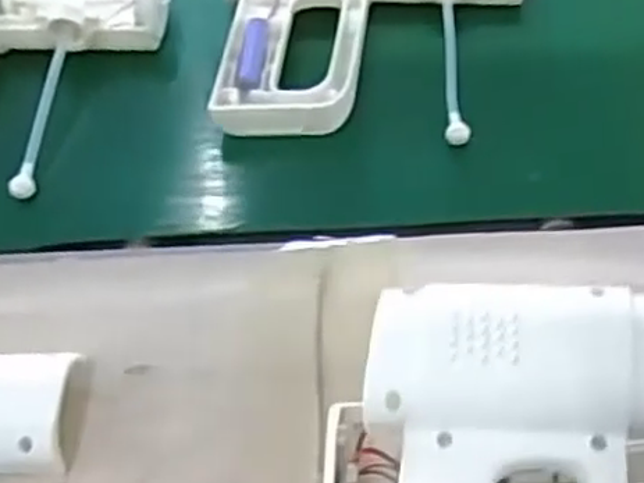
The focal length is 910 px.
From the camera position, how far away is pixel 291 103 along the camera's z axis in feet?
1.86

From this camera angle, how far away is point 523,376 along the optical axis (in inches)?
13.51

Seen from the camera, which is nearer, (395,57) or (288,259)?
(288,259)

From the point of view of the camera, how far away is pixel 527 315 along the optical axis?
35.2 centimetres

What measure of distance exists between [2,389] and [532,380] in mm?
257

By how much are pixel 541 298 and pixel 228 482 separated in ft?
0.60

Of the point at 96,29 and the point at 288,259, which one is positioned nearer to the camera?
the point at 288,259

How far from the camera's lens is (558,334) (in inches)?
13.64

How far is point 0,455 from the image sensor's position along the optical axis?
0.44m

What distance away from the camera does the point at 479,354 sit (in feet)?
1.14

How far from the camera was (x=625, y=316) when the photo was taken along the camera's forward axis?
1.135ft

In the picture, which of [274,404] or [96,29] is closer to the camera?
[274,404]

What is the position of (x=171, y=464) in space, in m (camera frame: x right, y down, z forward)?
(-0.073, 0.109, 0.449)

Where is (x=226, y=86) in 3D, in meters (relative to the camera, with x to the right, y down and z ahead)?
(-0.060, -0.097, 0.575)

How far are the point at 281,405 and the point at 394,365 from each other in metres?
0.12

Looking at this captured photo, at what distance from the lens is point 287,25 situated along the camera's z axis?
0.60 m

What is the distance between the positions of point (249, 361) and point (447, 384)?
0.16 metres

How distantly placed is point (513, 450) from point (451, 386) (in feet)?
0.11

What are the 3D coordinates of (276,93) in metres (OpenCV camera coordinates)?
(-0.028, -0.092, 0.571)

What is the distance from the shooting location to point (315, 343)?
1.563 ft

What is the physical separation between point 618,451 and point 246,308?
22.4cm

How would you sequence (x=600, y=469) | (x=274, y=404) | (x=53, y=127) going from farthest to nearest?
(x=53, y=127)
(x=274, y=404)
(x=600, y=469)

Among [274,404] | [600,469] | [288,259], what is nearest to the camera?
[600,469]
